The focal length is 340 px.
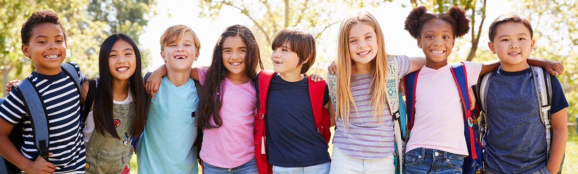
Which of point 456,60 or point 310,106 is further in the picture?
point 456,60

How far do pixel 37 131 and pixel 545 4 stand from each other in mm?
14942

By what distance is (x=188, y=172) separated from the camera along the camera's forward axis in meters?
2.88

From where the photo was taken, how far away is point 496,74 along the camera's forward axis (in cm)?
276

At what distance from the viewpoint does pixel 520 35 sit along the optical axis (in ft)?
8.79

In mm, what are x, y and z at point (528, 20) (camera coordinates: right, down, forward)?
(1921, -532, 2760)

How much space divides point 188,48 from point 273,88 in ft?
2.72

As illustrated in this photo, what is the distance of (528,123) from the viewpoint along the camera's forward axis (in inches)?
101

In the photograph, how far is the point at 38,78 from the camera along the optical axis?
240 cm

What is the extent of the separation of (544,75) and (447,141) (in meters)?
0.93

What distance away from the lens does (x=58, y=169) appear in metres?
2.42

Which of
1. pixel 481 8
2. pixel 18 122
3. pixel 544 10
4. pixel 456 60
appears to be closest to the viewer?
pixel 18 122

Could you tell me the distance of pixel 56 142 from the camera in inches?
93.8

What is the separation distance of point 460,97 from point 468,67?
0.86ft

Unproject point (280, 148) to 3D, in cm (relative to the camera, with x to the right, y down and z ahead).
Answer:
(-7, 48, 267)

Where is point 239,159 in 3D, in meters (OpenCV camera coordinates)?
(-0.39, 0.57, 2.69)

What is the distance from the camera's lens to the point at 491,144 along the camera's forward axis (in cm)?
270

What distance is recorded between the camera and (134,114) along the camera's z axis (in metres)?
2.83

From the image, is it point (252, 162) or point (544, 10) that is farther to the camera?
point (544, 10)

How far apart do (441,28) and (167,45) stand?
2.27 metres

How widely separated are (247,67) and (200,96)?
0.46 metres

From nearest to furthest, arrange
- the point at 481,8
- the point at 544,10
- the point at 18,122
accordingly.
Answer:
the point at 18,122 → the point at 481,8 → the point at 544,10

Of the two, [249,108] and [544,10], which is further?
[544,10]
